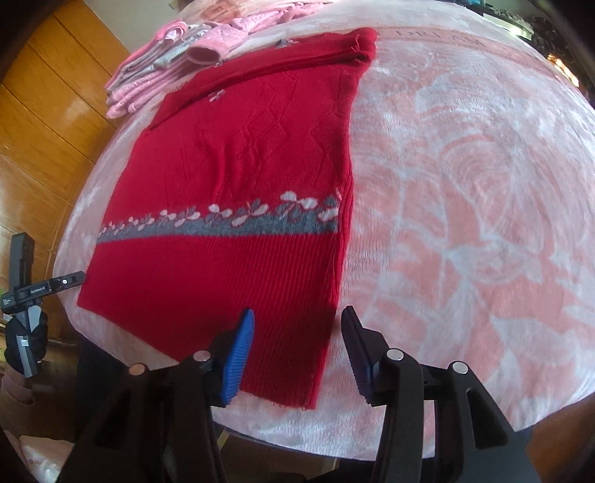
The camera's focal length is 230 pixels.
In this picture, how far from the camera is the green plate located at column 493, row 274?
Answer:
no green plate in view
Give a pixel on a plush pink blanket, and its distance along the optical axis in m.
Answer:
column 465, row 167, 0.139 meters
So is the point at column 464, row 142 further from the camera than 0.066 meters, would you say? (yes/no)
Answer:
yes
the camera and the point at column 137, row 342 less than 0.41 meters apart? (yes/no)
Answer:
yes
